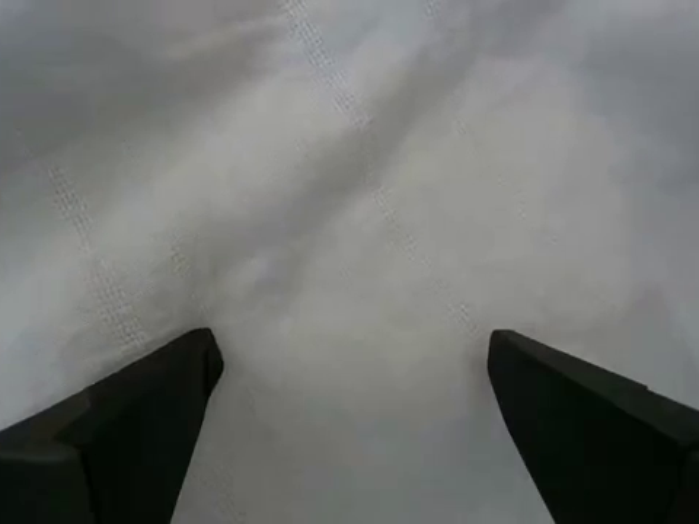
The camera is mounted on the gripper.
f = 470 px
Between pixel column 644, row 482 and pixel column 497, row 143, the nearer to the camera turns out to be pixel column 644, row 482.
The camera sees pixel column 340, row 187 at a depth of 5 inches.
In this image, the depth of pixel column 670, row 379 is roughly 5 inches.
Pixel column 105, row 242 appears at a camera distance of 4 inches.
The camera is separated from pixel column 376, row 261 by 5 inches.
